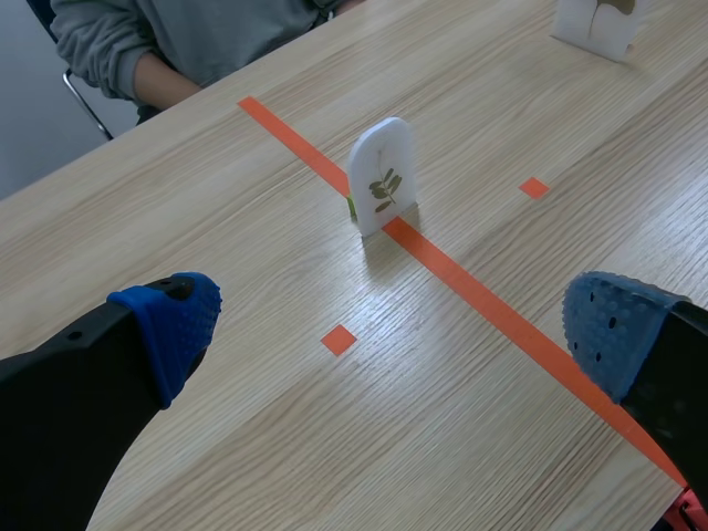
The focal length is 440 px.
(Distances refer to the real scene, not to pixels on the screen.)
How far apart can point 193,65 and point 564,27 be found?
50.1 cm

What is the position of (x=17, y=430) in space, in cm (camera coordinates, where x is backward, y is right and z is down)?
(-6.3, -5.0, 2.3)

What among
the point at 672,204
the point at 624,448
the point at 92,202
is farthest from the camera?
the point at 92,202

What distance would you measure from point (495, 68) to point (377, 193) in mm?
218

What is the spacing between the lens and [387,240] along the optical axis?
0.359 m

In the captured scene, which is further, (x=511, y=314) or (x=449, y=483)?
(x=511, y=314)

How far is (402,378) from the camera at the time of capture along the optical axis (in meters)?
0.300

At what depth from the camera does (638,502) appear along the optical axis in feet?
0.799

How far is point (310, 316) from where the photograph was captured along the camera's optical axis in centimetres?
33.5

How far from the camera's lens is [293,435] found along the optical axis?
0.293m

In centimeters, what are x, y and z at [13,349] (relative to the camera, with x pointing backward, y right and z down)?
(-36.4, -29.1, 6.4)

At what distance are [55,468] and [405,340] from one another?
25.9cm

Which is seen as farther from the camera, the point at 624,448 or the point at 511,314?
the point at 511,314

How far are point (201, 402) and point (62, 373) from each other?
0.264 m

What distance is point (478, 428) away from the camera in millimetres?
277

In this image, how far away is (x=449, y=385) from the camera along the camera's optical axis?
0.293 m

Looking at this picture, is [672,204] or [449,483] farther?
[672,204]

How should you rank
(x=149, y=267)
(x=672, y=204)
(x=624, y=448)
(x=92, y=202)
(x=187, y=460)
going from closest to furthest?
(x=624, y=448) < (x=187, y=460) < (x=672, y=204) < (x=149, y=267) < (x=92, y=202)

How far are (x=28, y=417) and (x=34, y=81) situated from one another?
93.1 centimetres

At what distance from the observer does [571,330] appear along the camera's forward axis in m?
0.106

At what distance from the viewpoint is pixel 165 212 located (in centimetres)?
41.6

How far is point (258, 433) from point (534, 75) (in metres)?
0.414

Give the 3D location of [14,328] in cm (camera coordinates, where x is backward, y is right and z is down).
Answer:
(-37.5, -29.9, 4.8)
